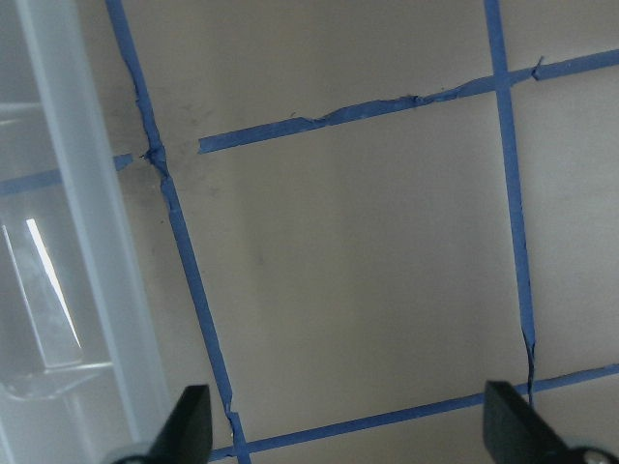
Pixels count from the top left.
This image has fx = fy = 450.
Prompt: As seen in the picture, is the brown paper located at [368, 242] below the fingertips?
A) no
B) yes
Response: A

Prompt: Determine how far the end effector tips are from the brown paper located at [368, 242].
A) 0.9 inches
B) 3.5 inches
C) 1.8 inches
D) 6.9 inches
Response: D

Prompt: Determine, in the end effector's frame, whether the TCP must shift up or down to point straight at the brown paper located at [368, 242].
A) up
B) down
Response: A

